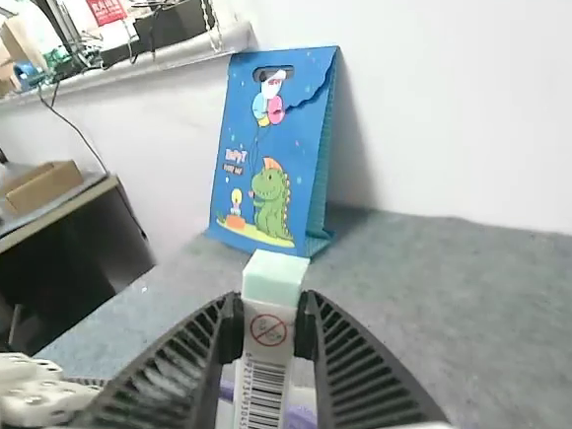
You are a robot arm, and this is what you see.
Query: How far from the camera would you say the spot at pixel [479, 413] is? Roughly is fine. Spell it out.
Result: Thirty-one centimetres.
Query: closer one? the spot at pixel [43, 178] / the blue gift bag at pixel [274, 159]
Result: The blue gift bag at pixel [274, 159].
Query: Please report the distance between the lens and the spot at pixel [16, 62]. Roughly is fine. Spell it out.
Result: One hundred thirty centimetres.
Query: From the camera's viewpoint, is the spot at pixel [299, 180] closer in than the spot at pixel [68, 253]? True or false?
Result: True.
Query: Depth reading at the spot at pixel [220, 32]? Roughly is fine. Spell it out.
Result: Fifty-eight centimetres.
